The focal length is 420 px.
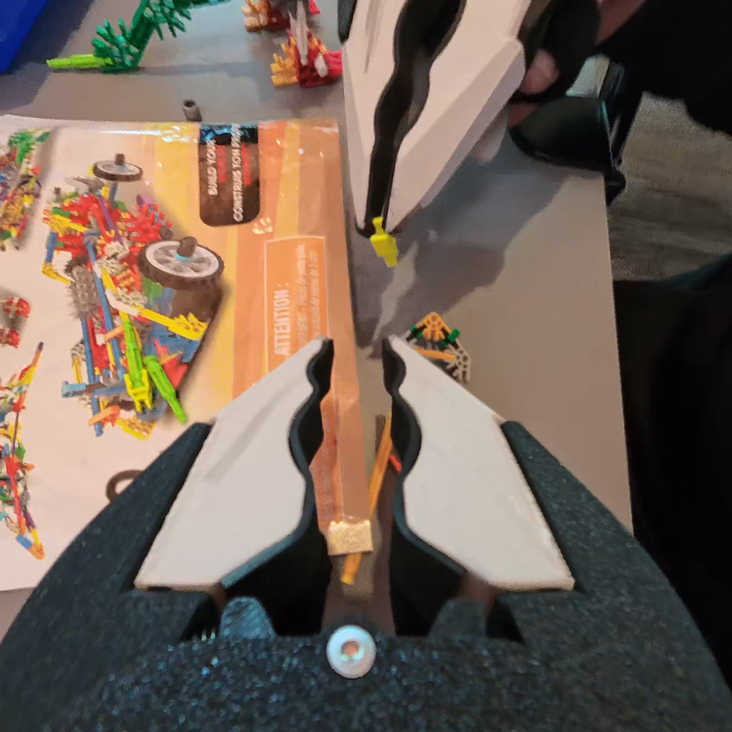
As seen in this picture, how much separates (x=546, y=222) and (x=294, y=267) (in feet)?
0.527

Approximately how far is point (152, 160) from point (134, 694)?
0.840 ft

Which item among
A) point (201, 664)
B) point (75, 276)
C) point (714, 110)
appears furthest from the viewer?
point (714, 110)

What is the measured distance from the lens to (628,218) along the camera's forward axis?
122.0 cm

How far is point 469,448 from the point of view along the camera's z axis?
87 millimetres

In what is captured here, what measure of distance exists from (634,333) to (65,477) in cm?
38.2

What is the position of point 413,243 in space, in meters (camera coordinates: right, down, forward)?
(0.028, -0.071, 0.247)

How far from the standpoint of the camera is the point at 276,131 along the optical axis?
245 mm

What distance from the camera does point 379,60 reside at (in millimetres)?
145

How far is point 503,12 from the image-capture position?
127 millimetres

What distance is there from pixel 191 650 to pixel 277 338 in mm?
162

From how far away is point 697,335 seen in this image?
279 mm

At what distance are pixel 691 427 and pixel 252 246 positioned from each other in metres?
0.287

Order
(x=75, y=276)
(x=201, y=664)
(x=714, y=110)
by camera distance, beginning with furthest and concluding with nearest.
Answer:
(x=714, y=110) > (x=75, y=276) > (x=201, y=664)

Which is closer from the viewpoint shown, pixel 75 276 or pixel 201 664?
pixel 201 664

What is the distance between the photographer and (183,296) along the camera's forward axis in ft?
0.704

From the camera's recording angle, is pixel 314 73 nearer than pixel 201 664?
No

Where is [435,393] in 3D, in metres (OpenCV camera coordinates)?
(0.017, 0.007, 0.104)

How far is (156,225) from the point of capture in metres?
0.225

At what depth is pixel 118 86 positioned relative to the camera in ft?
0.860

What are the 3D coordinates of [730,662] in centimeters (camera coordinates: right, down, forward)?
(23.0, 18.8, 25.7)

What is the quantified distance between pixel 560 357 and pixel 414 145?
0.148 meters
